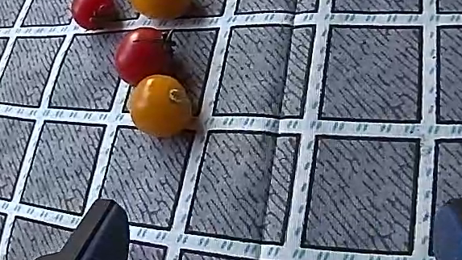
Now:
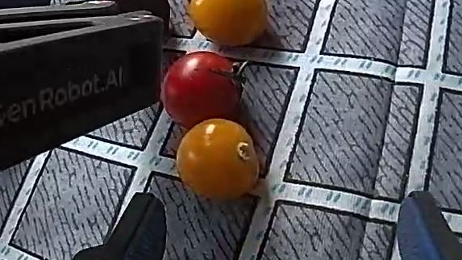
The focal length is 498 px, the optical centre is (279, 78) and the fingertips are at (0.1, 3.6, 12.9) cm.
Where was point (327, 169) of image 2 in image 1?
[244, 101]
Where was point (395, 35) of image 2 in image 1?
out of view
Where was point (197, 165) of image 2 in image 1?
[144, 112]
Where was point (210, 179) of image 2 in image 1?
[156, 122]
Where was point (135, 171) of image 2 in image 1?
[106, 128]
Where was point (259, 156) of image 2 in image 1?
[192, 100]
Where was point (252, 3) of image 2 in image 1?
out of view
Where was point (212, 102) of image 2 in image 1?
[152, 65]
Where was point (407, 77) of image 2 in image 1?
[303, 21]
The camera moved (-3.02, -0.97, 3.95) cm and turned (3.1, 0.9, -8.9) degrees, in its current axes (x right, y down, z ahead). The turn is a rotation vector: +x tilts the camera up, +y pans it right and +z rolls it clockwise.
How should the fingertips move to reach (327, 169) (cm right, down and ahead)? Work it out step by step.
Same point in image 1: (244, 101)
Lens distortion: small
With the camera's turn undone = (244, 101) rotated by (-3.1, -0.9, 8.9) degrees = (231, 122)
Disparity in x = 231 - 327 = -96 px
Pixels from centre = 231 - 279 = -48 px
Depth = (focal length * move right - pixels from centre * move ahead) / disparity = (498 * (-3.02) - (-48) * 3.95) / (-96) = (-1503.96 - (-189.6)) / (-96) = -1314.36 / (-96) = 13.7 cm
Right of the camera = (x - centre x) * depth / focal length = (327 - 279) * 13.7 / 498 = 1.3 cm
Down from the camera = (y - centre y) * depth / focal length = (169 - 78) * 13.7 / 498 = 2.5 cm
From the fingertips = (right, down, depth) - fingertips = (1.3, 2.5, 13.7) - (0.1, 3.6, 12.9) = (1.2, -1.1, 0.8) cm
Between the fingers? maybe
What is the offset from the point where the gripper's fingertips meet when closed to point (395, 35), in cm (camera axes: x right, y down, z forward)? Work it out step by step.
Same point in image 1: out of view, so can't triangulate
Depth by eye ≈ 15.5 cm
Right of the camera = (x - centre x) * depth / focal length = (395 - 279) * 15.5 / 498 = 3.6 cm
Down from the camera = (y - centre y) * depth / focal length = (35 - 78) * 15.5 / 498 = -1.3 cm
From the fingertips = (right, down, depth) - fingertips = (3.6, -1.3, 15.5) - (0.1, 3.6, 12.9) = (3.5, -4.9, 2.6) cm
Between the fingers? no
